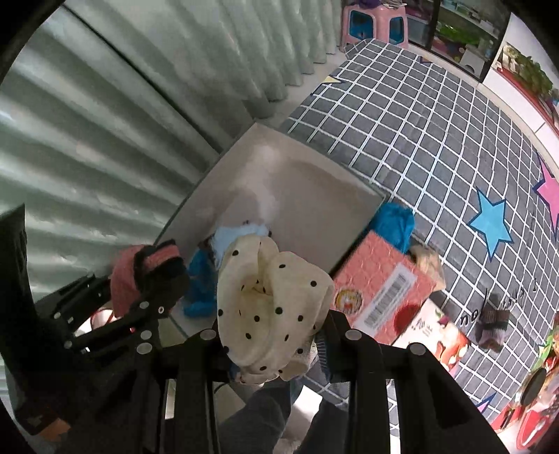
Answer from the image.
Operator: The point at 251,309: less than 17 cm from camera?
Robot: Yes.
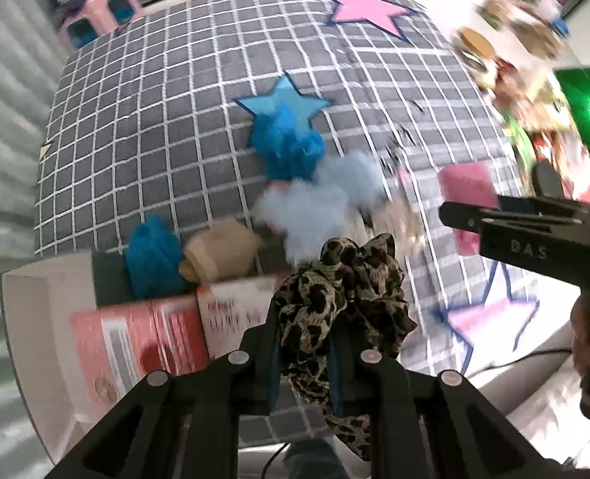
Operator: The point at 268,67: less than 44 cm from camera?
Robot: Yes.
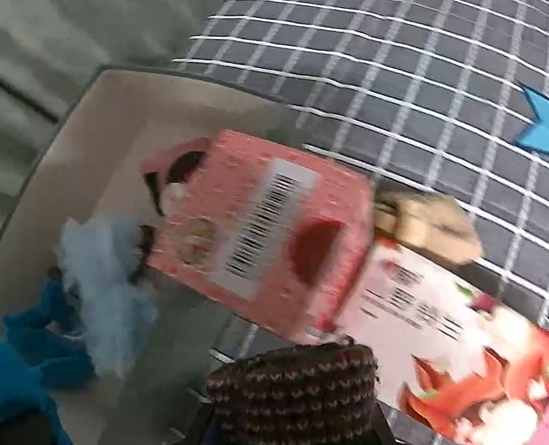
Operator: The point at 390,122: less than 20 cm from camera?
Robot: No.
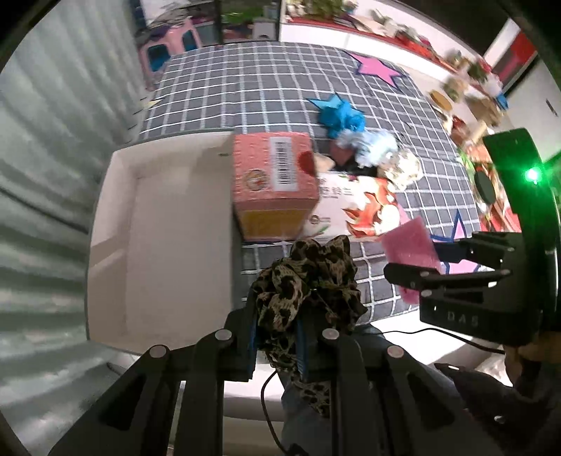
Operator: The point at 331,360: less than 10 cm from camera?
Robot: Yes.
